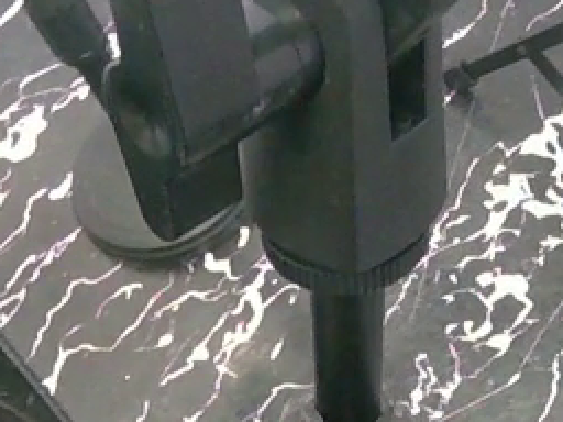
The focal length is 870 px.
Prompt: Please tell me the depth of the spot at pixel [372, 95] as seen from the camera.
Response: 9.0 cm.

Prompt: Which is closer: the spot at pixel [403, 317], the spot at pixel [392, 143]?
Response: The spot at pixel [392, 143].

Prompt: Which object lies further away from the lens, the spot at pixel [322, 42] or the spot at pixel [462, 154]?
Response: The spot at pixel [462, 154].

Prompt: depth from camera for the spot at pixel [174, 86]
Response: 7.8 cm.

Prompt: How far is it from the spot at pixel [372, 95] over to the spot at pixel [174, 86]?
Response: 2.2 cm.

